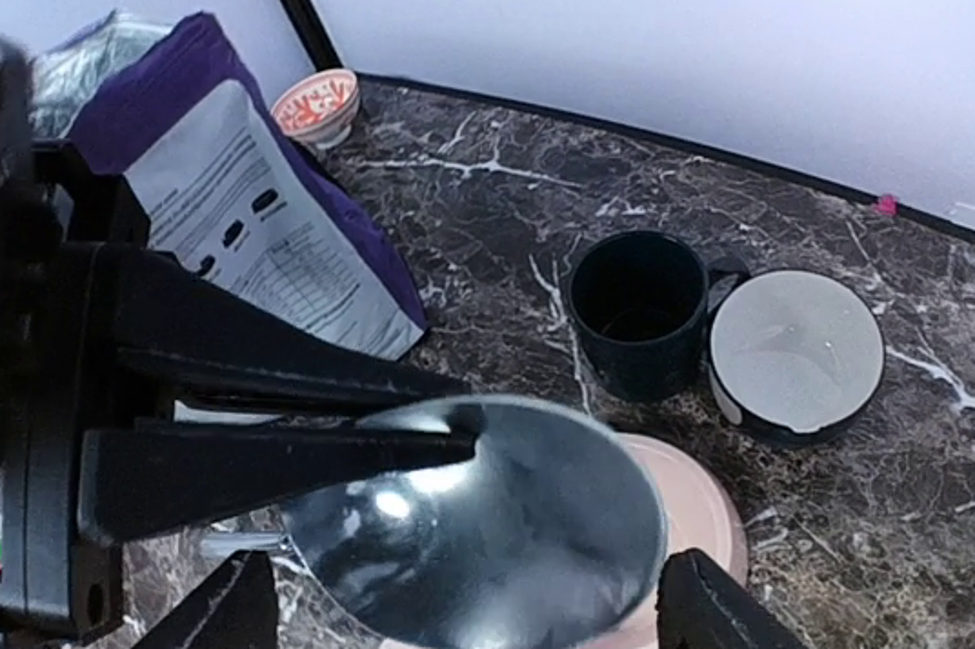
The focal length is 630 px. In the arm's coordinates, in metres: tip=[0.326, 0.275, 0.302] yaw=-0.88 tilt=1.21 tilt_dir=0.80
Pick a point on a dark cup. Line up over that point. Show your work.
Dark cup: at (637, 288)
Going straight down, the gripper lands at: (515, 626)
Error right in the image ≈ 0.056 m
Error up in the image ≈ 0.253 m
Image right, in the arm's axes = (cos(yaw), sin(yaw)) = (cos(-0.88), sin(-0.88)) = (0.637, -0.771)
Image up, in the arm's axes = (-sin(yaw), cos(yaw)) = (0.771, 0.637)
Move = error right * image right + error up * image up = 0.056 * (0.637, -0.771) + 0.253 * (0.771, 0.637) = (0.231, 0.118) m
Goal = tip + move = (0.326, 0.275) + (0.231, 0.118) = (0.557, 0.393) m
Distance to move = sqrt(0.231^2 + 0.118^2) = 0.259 m
Lined up to begin with (within 0.02 m)? 0.259 >= 0.02, so no
